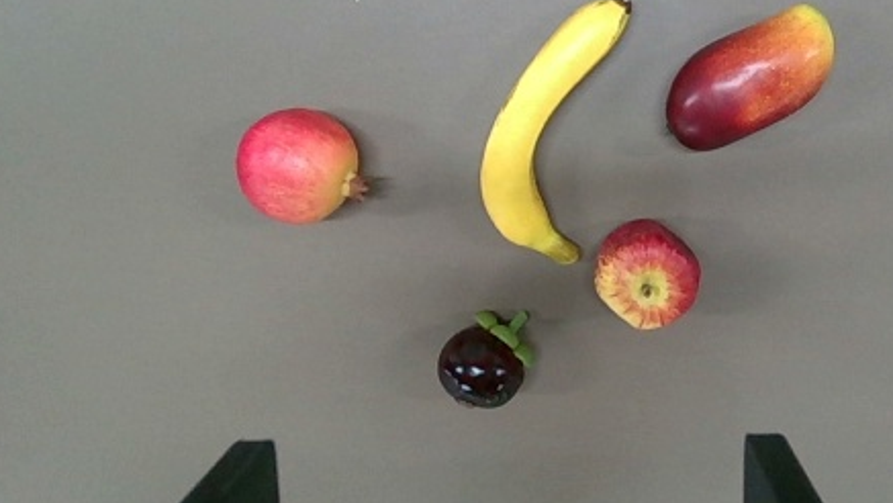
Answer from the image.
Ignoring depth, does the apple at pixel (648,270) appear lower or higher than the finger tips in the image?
higher
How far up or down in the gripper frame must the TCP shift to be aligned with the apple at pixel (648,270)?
1.7 in down
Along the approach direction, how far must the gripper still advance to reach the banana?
14.2 in
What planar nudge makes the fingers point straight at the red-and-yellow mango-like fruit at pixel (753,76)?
4.9 in to the right / 3.2 in up
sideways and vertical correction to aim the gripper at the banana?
0.9 in to the right / 4.2 in up
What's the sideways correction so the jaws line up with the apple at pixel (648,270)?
2.5 in to the right
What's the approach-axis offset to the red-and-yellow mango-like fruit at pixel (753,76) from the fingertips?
13.3 in
